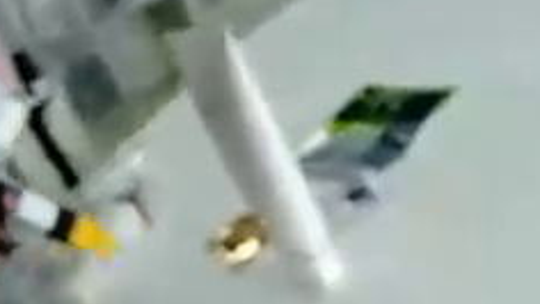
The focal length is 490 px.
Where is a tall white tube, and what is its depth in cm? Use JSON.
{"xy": [227, 94], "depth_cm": 25.3}
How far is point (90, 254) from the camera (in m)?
0.418
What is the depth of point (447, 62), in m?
0.531
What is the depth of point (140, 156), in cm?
63.6
